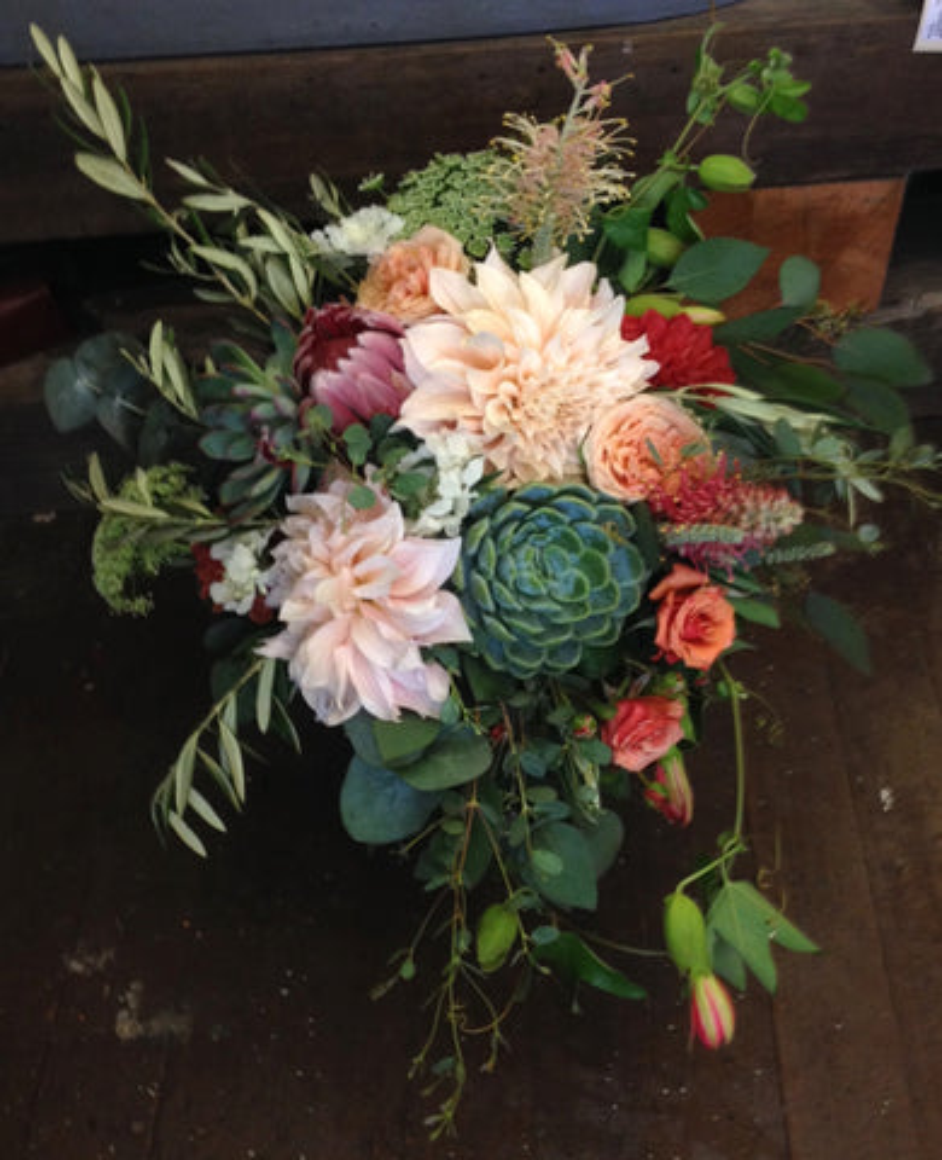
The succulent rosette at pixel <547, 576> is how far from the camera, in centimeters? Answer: Roughly 102.6 cm
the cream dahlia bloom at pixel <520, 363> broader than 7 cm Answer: Yes
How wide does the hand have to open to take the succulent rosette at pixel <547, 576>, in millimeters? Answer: Roughly 118 mm
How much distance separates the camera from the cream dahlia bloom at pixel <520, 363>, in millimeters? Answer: Roughly 1014 mm
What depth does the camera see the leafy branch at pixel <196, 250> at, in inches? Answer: Roughly 42.2 in
